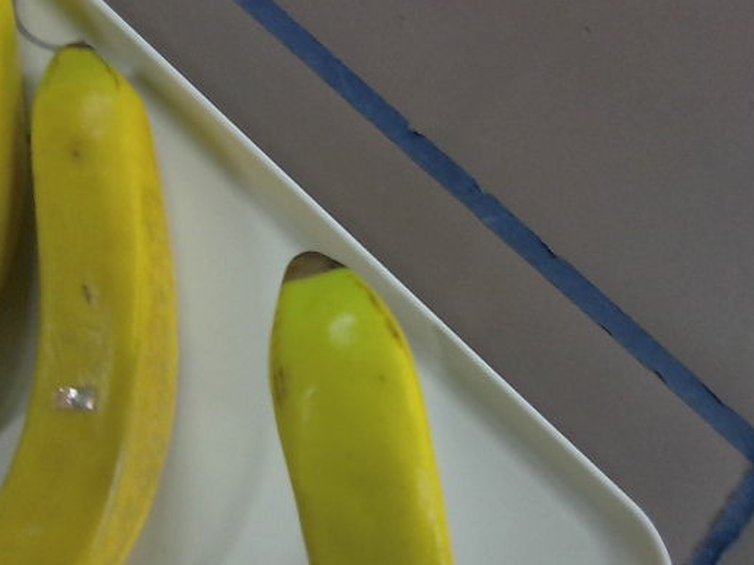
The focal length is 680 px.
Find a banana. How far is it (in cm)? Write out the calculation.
Position in the image: (351, 418)
Edges: (286, 459), (428, 429)
Span in the image = sqrt((428 - 286)^2 + (459 - 429)^2) = 145 px
True span ≈ 2.9 cm
Distance from the camera = focal length * true span / span in the image = 680 * 2.9 / 145 = 13.6 cm
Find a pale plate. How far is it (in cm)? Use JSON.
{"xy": [555, 549], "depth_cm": 21.5}
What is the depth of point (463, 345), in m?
0.22
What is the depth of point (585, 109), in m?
0.25
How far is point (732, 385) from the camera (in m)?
0.23
